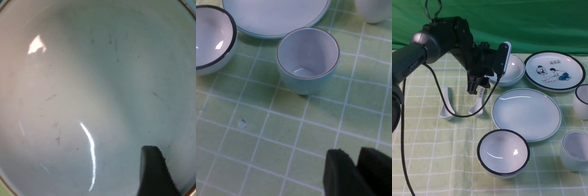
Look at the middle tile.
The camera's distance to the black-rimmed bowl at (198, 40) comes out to 38.4 cm.
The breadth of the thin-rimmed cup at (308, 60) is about 7.3 cm.
